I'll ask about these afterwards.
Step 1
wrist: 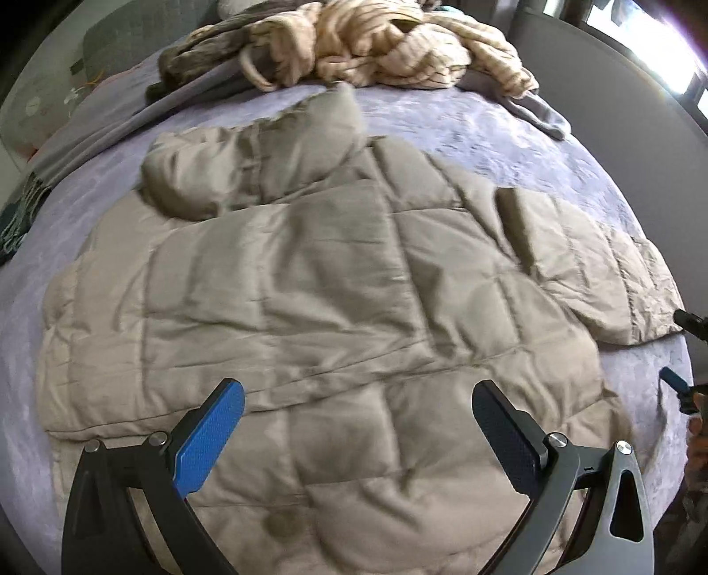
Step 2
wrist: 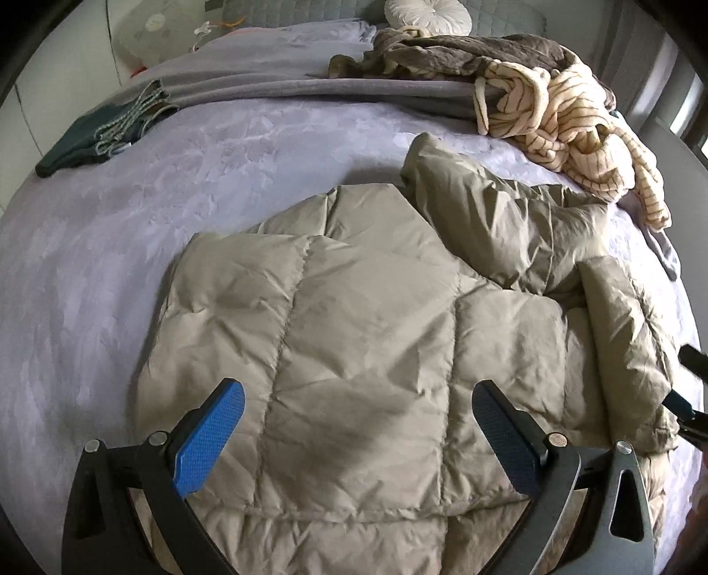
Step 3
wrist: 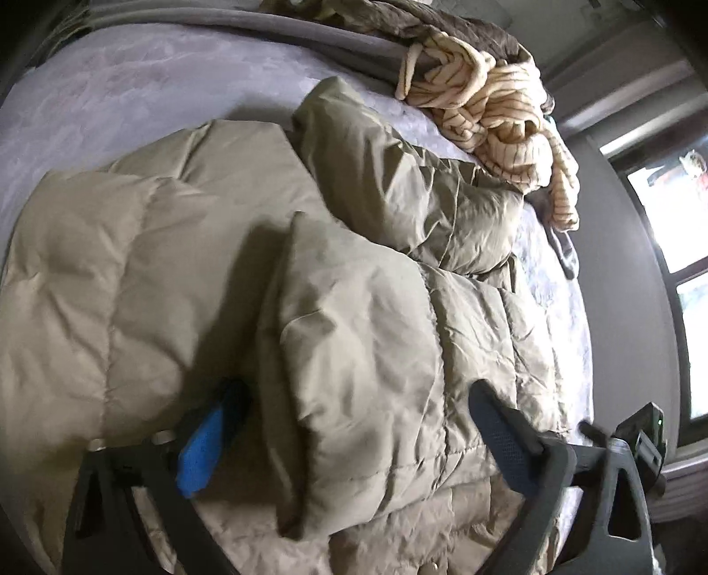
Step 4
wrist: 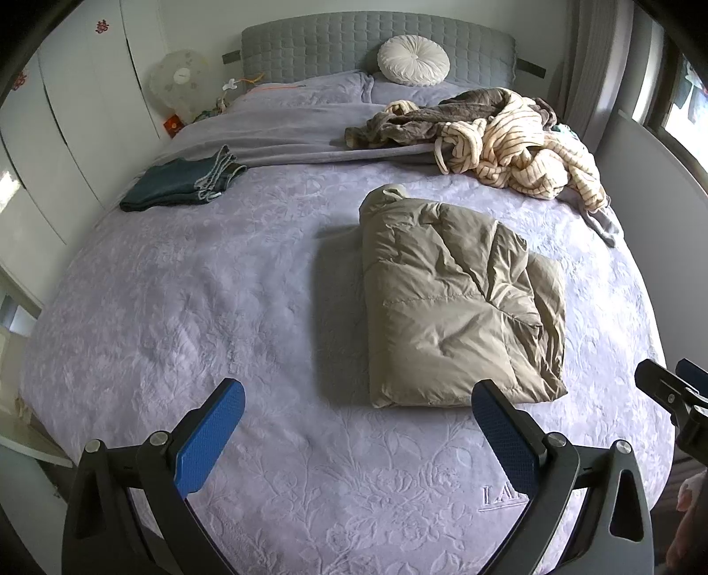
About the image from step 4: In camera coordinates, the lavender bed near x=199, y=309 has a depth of 442 millimeters.
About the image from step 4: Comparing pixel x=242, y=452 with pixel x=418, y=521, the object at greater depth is pixel x=242, y=452.
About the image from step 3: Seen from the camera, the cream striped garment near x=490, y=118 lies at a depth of 343 millimeters.
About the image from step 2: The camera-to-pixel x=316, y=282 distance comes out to 155 millimeters.
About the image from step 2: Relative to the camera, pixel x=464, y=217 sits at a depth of 182 millimeters.
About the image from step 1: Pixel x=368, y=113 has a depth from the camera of 305 millimeters.
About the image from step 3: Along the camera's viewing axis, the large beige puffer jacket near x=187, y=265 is 98 millimeters out.
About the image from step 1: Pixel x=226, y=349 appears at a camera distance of 149 millimeters.
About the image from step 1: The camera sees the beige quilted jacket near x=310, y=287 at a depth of 171 millimeters.
